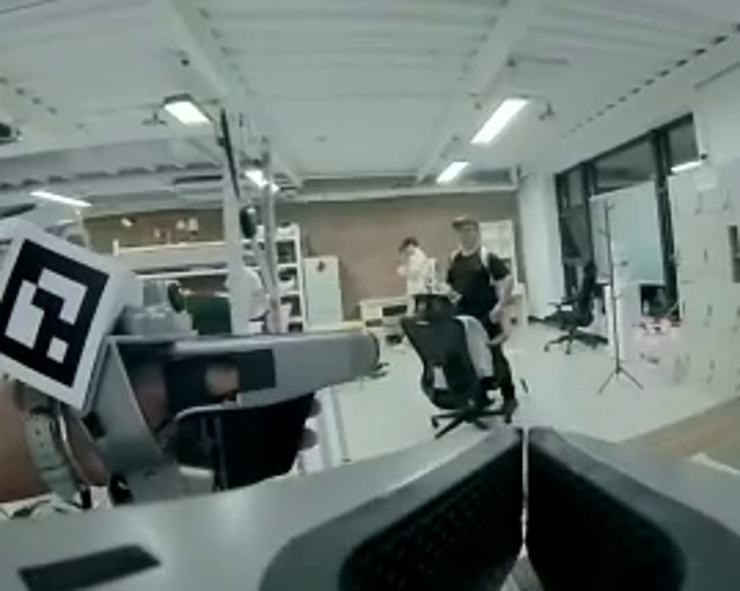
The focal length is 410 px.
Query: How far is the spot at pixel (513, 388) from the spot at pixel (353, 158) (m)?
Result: Around 3.18 m.
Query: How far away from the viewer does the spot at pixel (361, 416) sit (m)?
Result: Around 3.87 m.
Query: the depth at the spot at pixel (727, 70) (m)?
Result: Around 2.04 m.
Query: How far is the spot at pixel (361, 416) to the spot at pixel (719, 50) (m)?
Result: Around 4.36 m.
